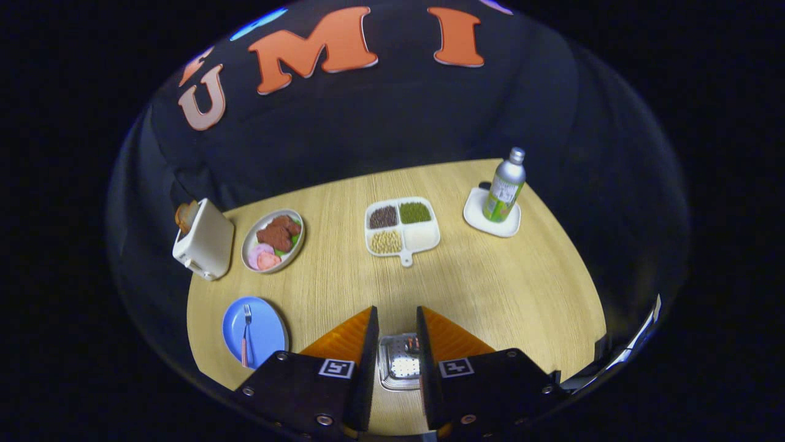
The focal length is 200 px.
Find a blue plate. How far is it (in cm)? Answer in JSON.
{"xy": [268, 336], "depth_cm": 28.4}
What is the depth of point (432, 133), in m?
0.532
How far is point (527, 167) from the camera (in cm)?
62.8
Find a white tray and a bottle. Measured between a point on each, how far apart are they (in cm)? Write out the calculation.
White tray: pixel (429, 224), depth ≈ 42.4 cm
Bottle: pixel (511, 174), depth ≈ 29.6 cm
Gap in the image plane ≈ 16.2 cm
Depth gap = 42.4 − 29.6 = 12.8 cm
Total distance = √(gap in the image plane² + depth gap²) = √(16.2² + 12.8²) = 20.6 cm
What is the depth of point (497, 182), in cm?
32.8
